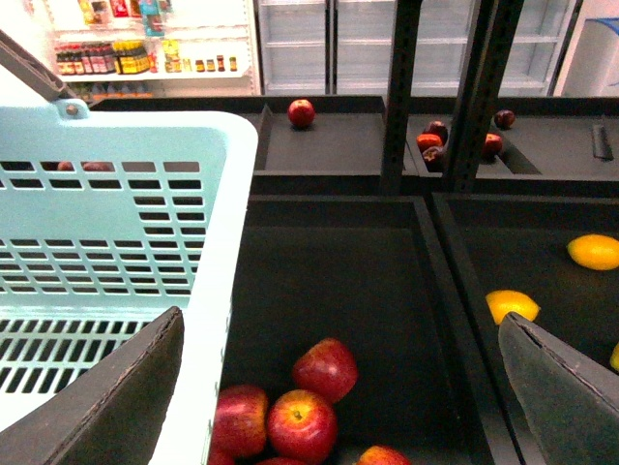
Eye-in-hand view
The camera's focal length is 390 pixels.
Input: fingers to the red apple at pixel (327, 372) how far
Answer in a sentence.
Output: The red apple at pixel (327, 372) is located 40.6 cm from the end effector's fingertips.
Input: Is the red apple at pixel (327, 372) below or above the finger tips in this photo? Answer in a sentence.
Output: In the photo, the red apple at pixel (327, 372) is below the finger tips.
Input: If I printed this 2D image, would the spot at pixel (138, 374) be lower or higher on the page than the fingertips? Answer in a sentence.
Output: In the 2D image, the spot at pixel (138, 374) appears lower than the fingertips.
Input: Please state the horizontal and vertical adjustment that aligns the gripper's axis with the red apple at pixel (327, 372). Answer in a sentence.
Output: Aligning the claw with the red apple at pixel (327, 372) in gripper coordinates takes 1.3 cm to the right and 31.6 cm down.
